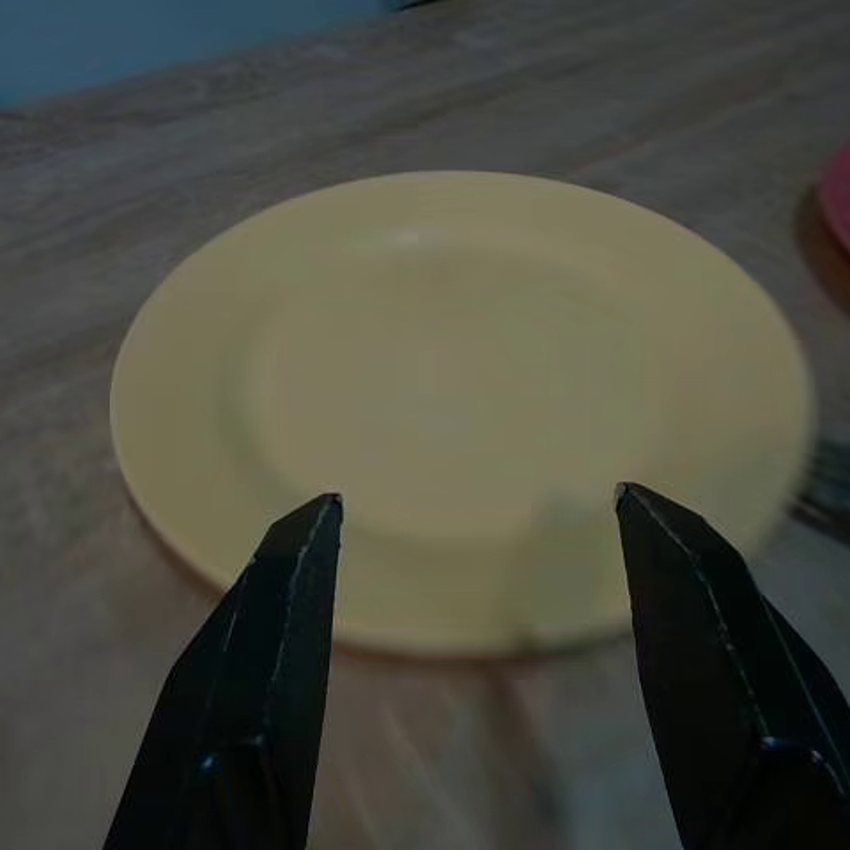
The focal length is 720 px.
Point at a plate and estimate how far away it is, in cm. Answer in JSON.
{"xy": [454, 392], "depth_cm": 23.0}
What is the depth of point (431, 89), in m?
0.396
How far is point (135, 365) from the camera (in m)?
0.215
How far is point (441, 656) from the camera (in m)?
0.173
